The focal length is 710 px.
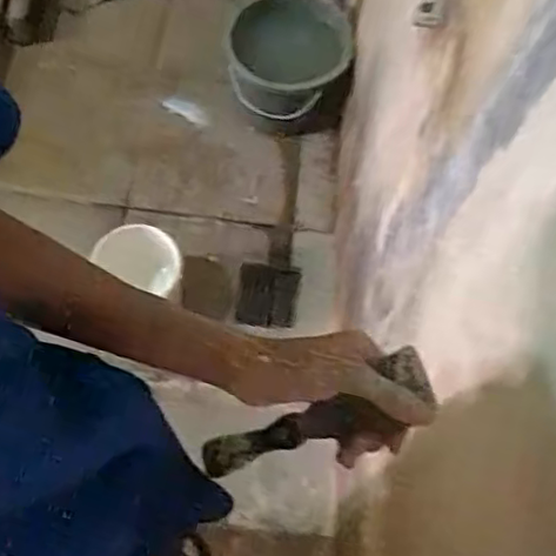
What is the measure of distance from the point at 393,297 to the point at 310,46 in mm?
757

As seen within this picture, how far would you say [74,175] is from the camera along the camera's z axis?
182.5 cm

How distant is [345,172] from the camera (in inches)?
63.93

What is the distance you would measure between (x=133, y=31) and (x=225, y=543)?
1.267m

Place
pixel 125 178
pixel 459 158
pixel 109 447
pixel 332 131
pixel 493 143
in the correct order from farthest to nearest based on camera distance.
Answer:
pixel 125 178
pixel 332 131
pixel 459 158
pixel 493 143
pixel 109 447

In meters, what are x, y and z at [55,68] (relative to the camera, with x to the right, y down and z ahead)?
(-0.601, -0.569, 1.845)

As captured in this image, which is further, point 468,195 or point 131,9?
point 131,9

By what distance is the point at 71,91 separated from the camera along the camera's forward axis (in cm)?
185.2

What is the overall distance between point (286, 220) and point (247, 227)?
0.096 metres

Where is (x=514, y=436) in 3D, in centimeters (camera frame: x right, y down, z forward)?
(22.9, 15.4, 75.2)

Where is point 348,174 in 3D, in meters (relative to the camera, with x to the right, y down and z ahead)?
(0.153, -0.235, 1.619)

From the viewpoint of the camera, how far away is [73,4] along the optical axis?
181.8cm

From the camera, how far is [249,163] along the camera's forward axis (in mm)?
1749

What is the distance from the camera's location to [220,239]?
1.728m

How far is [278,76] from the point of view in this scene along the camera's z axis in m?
1.705

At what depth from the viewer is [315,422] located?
0.540 meters

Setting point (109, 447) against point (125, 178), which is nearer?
point (109, 447)

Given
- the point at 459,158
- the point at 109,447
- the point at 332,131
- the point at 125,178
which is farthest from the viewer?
the point at 125,178

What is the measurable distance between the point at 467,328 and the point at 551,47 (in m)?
0.342

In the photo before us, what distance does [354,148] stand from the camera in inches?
62.49

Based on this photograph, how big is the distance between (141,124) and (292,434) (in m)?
1.425

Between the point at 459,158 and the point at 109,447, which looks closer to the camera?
the point at 109,447

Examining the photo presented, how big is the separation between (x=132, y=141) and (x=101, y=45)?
27.8 centimetres
